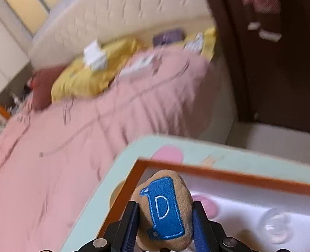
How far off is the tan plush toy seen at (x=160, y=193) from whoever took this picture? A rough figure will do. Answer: About 4 inches.
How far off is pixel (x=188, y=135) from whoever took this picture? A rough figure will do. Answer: About 24 inches.
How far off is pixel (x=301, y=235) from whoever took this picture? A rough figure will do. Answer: About 5 inches.
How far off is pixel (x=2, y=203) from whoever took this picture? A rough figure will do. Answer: About 29 inches.
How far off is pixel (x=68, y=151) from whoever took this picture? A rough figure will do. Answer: About 26 inches.
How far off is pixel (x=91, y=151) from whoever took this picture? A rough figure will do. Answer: About 23 inches.
